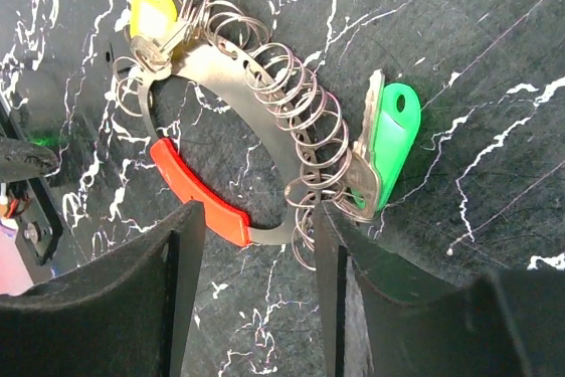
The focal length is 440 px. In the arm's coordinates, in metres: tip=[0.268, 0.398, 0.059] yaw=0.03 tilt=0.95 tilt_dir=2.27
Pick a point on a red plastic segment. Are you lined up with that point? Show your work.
Red plastic segment: pixel (226, 219)
Going straight down, the gripper lands at: (318, 189)
Offset right in the picture ≈ -0.055 m
Offset up in the picture ≈ -0.024 m
Picture right, in the arm's axes = (cos(yaw), sin(yaw)) = (cos(0.03), sin(0.03)) = (1.000, 0.030)
Picture up, in the arm's axes = (-sin(yaw), cos(yaw)) = (-0.030, 1.000)
Move = offset right · picture right + offset up · picture up = -0.055 · (1.000, 0.030) + (-0.024) · (-0.030, 1.000) = (-0.054, -0.026) m
Target = tip + move = (0.268, 0.398) + (-0.054, -0.026) = (0.214, 0.372) m
Length of the move = √((-0.054)² + (-0.026)²) = 0.060 m
Lined up (within 0.02 m)? 0.060 ≥ 0.02, so no
